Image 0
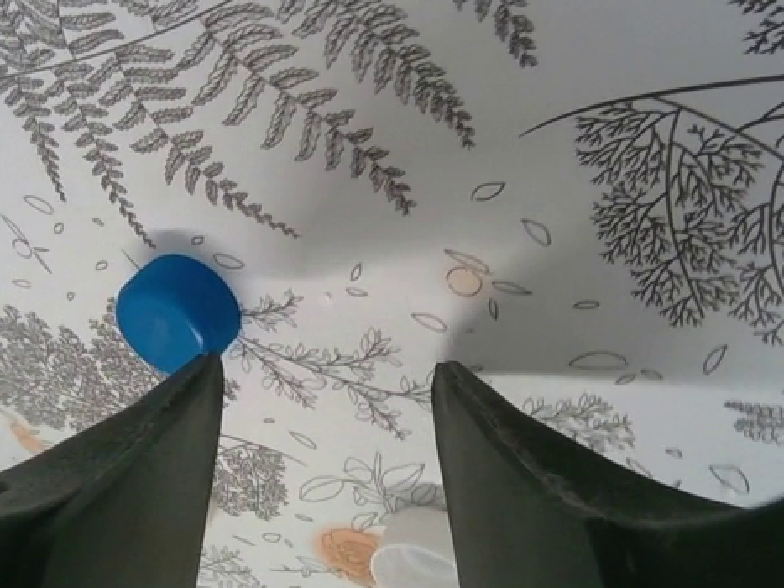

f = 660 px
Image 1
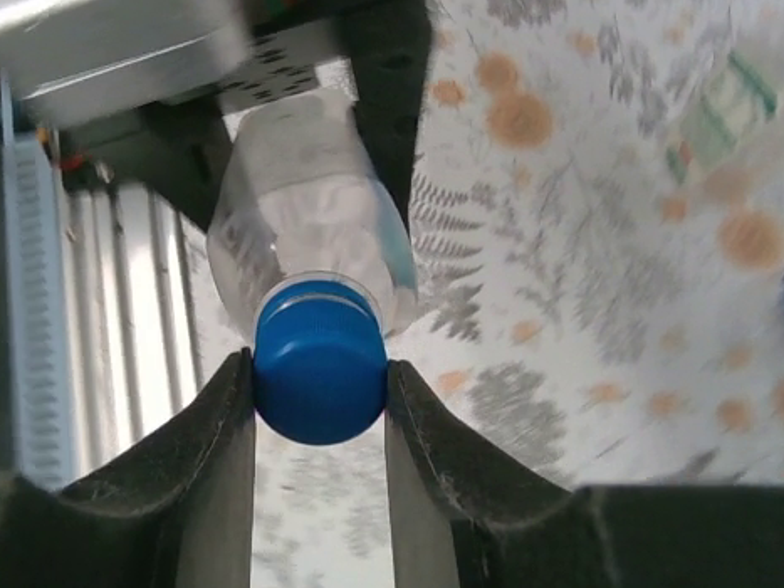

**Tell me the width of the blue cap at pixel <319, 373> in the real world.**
About 27 mm, judging by the image.

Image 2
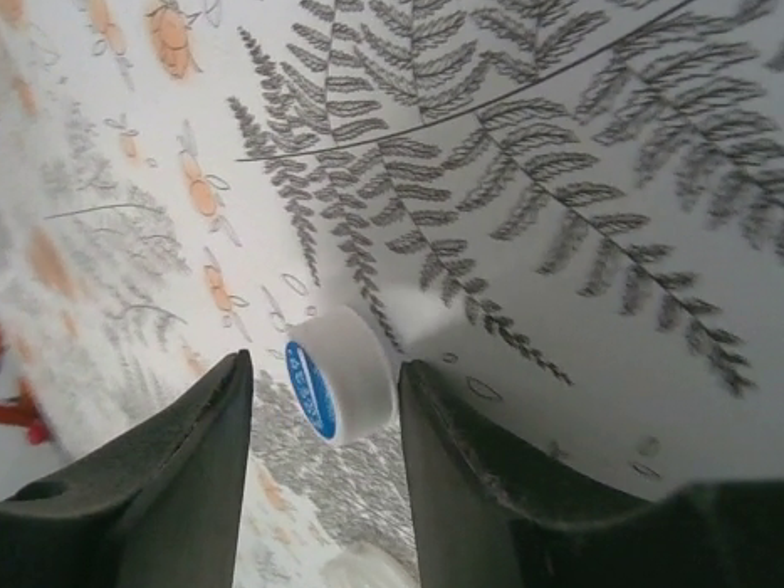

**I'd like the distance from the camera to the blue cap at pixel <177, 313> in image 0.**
Depth: 161 mm.

